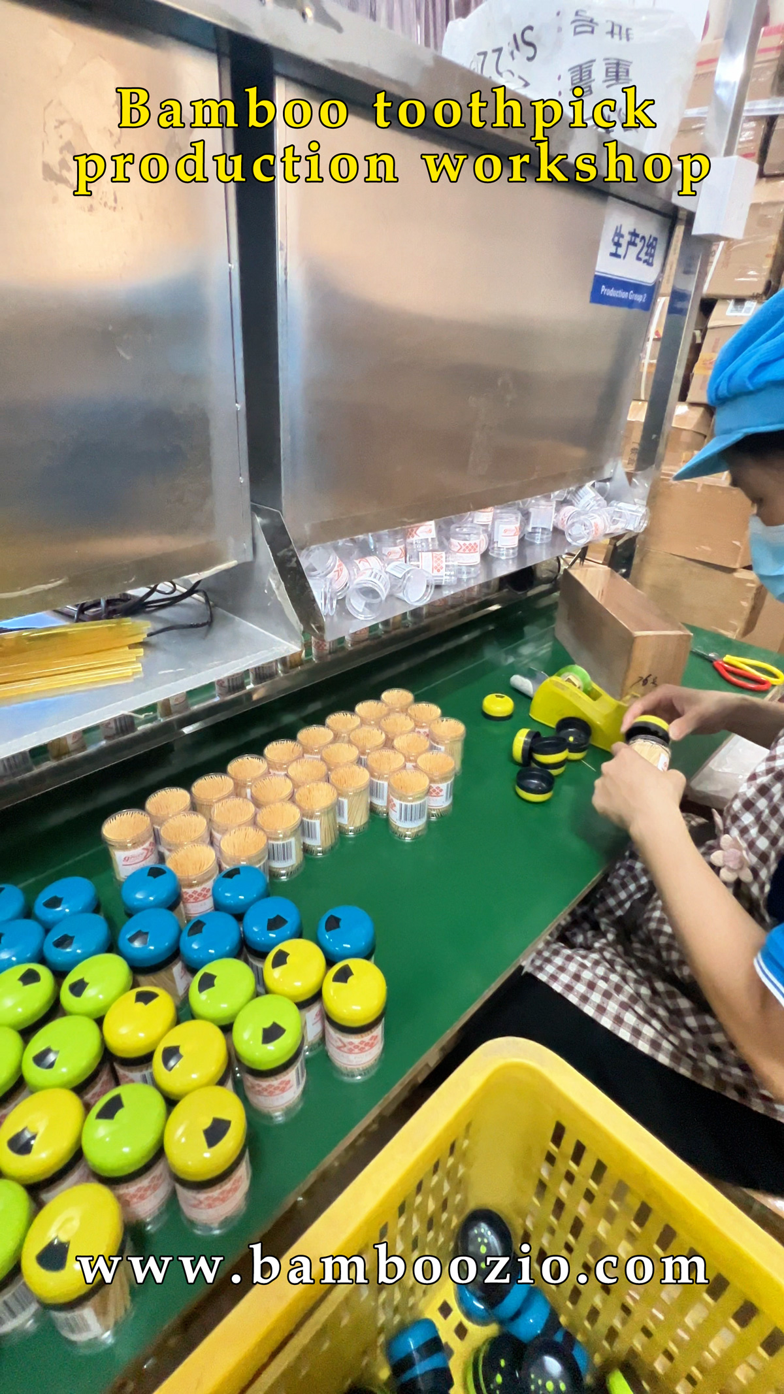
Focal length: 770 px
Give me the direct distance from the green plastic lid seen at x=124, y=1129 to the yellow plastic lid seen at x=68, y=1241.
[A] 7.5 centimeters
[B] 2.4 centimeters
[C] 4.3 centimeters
[C] 4.3 centimeters
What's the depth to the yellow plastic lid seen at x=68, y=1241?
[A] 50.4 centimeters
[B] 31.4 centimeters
[B] 31.4 centimeters
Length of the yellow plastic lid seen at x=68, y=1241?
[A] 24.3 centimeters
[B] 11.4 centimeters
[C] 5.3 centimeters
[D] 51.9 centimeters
[C] 5.3 centimeters
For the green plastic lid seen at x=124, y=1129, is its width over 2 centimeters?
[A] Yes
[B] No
[A] Yes
